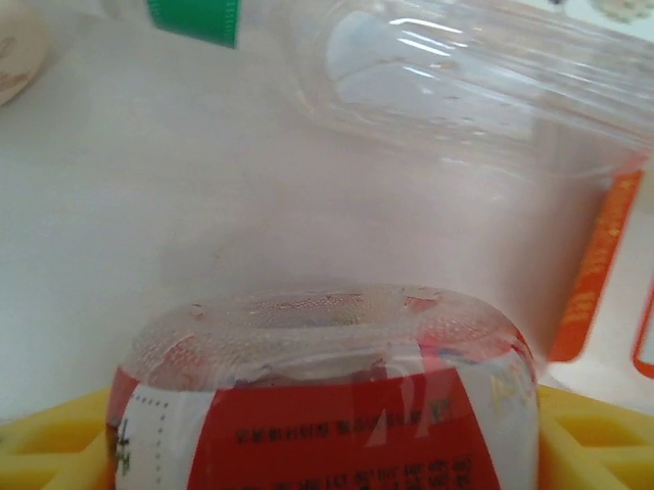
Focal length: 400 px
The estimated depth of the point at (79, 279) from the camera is 10 cm.
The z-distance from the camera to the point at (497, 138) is 14 cm.
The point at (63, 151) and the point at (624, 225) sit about 15 cm from each other.
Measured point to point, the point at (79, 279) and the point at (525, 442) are 11 cm apart.
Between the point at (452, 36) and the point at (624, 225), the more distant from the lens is the point at (624, 225).
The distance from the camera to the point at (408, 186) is 13 cm.
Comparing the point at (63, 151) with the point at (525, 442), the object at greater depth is the point at (63, 151).
